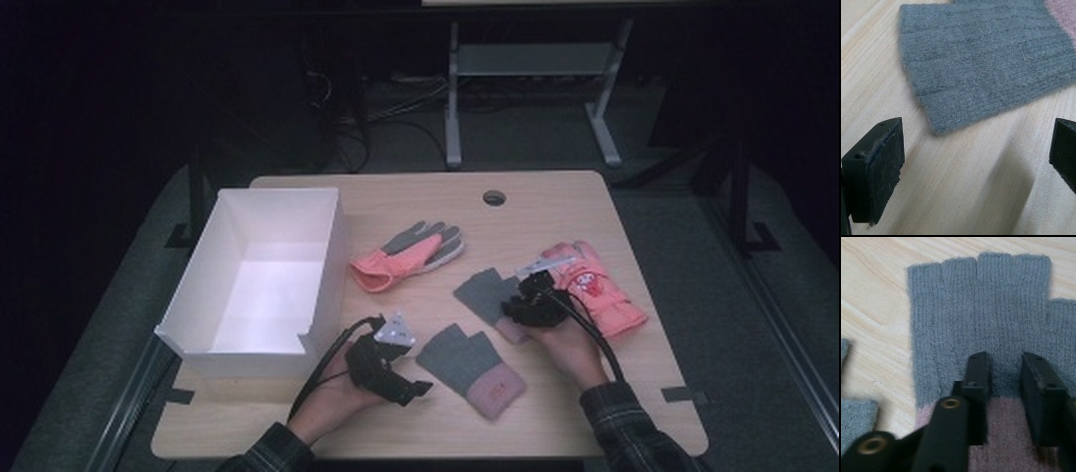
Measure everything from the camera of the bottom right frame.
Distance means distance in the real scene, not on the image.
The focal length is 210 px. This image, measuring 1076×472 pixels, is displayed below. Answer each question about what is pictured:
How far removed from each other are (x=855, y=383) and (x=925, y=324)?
53 mm

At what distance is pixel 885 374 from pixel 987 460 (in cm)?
7.7

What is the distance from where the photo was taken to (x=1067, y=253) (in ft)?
0.46

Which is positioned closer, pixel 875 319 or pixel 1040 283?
pixel 1040 283

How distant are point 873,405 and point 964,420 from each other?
0.07 meters

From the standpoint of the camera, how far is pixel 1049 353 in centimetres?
9.7

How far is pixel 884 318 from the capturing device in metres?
0.14

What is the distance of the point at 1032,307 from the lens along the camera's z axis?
11.7 centimetres

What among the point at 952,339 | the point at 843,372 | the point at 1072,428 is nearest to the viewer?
the point at 1072,428

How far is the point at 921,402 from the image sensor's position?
4.41 inches

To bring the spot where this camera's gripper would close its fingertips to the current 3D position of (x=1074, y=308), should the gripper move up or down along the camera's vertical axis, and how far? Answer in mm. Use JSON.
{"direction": "up", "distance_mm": 31}

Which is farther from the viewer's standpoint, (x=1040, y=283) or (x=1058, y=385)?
(x=1040, y=283)

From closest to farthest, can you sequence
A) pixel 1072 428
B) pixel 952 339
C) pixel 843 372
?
pixel 1072 428 < pixel 952 339 < pixel 843 372

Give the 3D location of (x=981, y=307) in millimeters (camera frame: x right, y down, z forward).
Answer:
(14, -27, 123)

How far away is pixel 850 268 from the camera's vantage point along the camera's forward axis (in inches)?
6.62

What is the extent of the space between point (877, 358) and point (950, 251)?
92mm

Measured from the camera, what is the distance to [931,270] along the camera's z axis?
0.14 meters

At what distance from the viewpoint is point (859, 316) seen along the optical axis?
15.0 cm

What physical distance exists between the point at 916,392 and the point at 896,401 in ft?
0.04

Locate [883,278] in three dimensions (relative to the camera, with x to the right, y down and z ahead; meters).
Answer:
(-0.053, -0.054, 0.159)

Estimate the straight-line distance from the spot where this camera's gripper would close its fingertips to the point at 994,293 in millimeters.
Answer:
47

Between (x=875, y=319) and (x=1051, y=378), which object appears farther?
(x=875, y=319)

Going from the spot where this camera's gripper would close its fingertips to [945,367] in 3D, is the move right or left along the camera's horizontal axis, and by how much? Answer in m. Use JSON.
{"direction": "left", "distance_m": 0.028}

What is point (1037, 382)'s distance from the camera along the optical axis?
2.85 inches

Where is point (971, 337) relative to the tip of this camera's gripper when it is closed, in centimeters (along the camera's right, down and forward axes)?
(-1.5, -1.6, 0.2)

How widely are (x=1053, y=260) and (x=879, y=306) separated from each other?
0.12 metres

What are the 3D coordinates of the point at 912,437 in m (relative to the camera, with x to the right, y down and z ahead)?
(-0.013, 0.025, 0.066)
